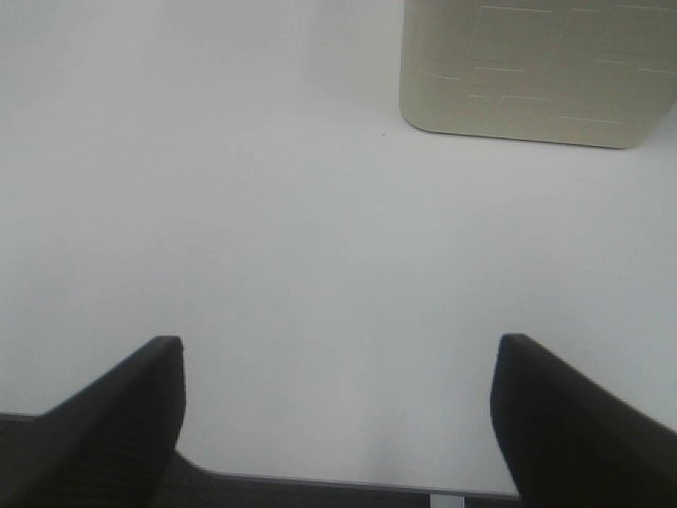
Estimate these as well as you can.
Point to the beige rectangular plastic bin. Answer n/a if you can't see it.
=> (528, 74)
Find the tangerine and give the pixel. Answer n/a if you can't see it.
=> n/a
